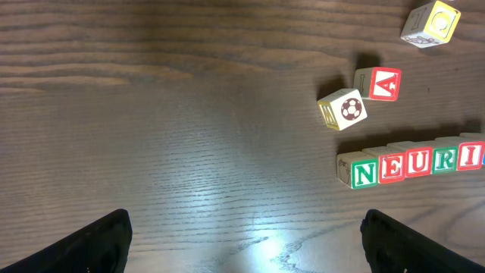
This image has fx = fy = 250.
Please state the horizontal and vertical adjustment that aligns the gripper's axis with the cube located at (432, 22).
right by 17.6 centimetres; up by 6.8 centimetres
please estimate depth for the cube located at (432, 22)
22.7 centimetres
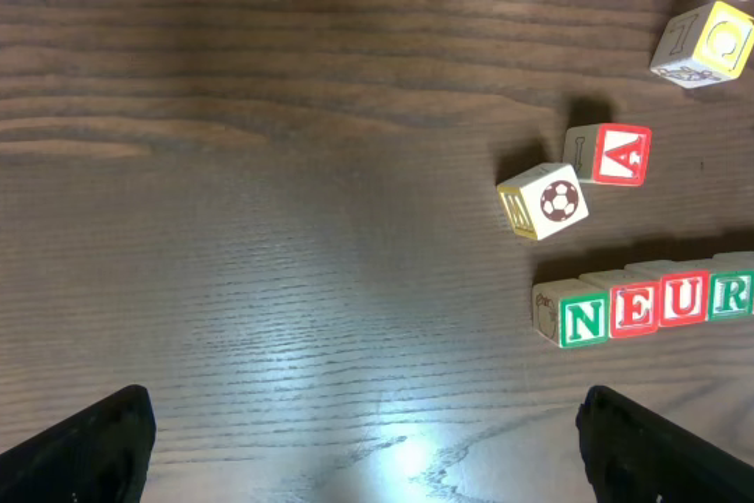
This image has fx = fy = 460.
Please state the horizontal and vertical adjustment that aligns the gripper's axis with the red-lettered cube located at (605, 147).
right by 12.5 centimetres; up by 1.9 centimetres
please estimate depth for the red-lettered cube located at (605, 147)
23.0 centimetres
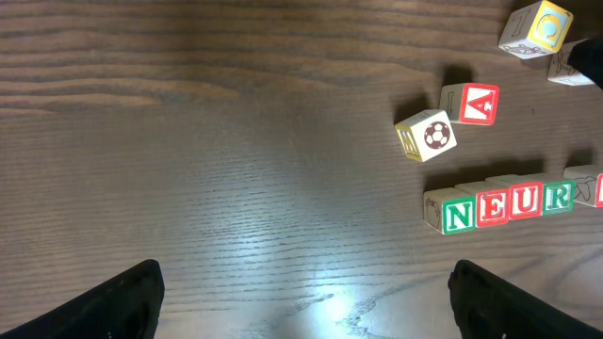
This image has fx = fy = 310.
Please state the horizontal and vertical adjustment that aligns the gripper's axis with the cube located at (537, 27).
right by 17.6 centimetres; up by 6.8 centimetres
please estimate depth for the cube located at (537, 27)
22.7 centimetres
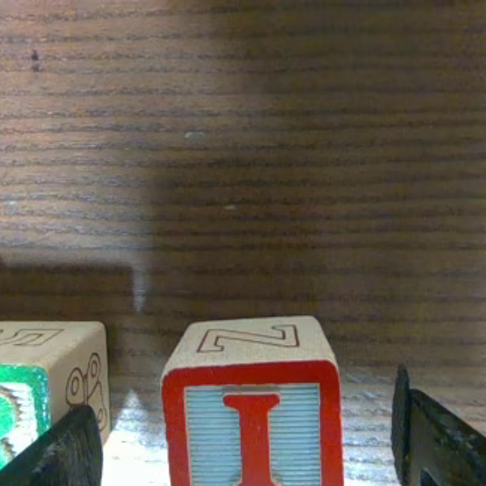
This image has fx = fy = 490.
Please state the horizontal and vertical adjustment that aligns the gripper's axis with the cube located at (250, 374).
right by 0.2 centimetres; up by 2.1 centimetres
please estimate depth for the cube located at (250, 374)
8.1 centimetres
